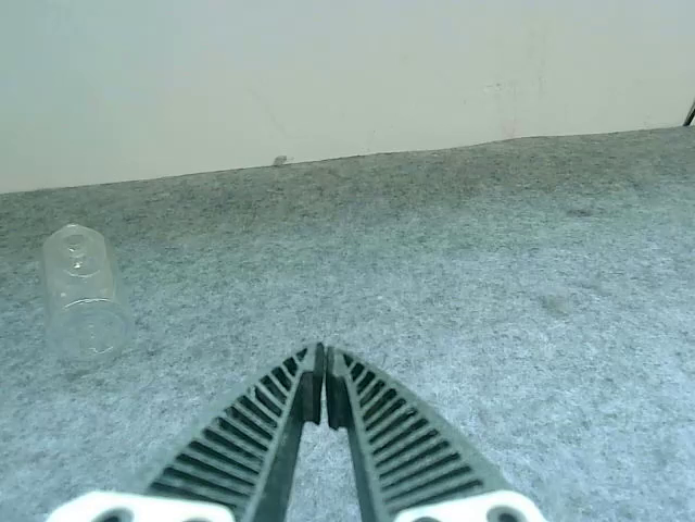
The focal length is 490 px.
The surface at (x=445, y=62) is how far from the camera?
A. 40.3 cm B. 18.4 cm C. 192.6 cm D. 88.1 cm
A
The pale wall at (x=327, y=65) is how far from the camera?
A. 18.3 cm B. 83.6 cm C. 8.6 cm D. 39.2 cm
D
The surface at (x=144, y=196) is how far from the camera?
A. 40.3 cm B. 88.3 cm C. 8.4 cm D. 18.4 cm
A
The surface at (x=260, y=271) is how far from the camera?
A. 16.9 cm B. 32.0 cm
B
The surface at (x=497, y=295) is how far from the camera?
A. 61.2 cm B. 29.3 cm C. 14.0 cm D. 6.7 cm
B
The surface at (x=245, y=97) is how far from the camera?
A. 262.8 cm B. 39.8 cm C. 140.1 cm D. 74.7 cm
B
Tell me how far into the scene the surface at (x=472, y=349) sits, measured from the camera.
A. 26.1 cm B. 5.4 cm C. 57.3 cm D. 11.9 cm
A
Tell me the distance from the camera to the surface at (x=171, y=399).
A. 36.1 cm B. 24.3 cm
B
